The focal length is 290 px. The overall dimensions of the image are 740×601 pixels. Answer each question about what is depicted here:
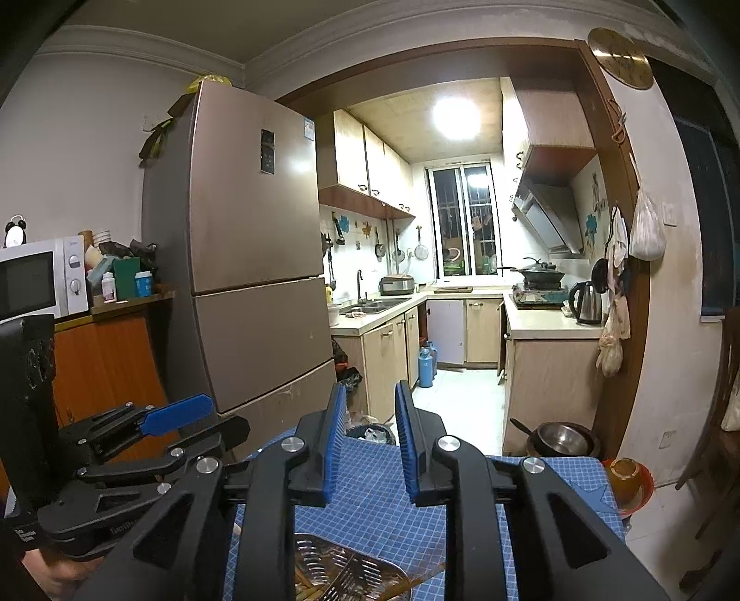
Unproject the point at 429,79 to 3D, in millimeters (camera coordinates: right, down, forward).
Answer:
(301, -1164, 1030)

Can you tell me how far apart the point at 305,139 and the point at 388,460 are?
113.0cm

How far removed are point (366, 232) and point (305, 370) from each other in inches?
81.72

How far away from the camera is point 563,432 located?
106.8 cm

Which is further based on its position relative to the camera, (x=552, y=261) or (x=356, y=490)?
(x=552, y=261)

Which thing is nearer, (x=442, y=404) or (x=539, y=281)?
(x=539, y=281)

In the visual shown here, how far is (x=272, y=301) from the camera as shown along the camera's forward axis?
88.2 cm

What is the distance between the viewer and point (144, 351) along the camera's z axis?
0.697 m

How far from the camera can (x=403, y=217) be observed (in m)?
3.011

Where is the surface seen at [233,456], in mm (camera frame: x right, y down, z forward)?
(-414, 434, 726)

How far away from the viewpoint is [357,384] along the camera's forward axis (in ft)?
5.223

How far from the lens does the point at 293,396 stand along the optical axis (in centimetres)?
94.8

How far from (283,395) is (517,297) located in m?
1.572

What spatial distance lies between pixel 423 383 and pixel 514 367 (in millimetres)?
1374

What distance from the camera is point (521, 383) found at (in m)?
1.212

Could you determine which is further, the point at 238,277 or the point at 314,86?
the point at 314,86

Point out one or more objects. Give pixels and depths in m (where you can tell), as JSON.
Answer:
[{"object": "basket", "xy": [352, 573]}, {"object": "microwave", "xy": [41, 277]}, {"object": "steel pot", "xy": [560, 438], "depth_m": 1.050}, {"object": "orange bowl", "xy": [647, 483]}, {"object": "brown fridge", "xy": [250, 259], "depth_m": 0.798}]

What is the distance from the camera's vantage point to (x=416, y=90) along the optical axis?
1.471 metres
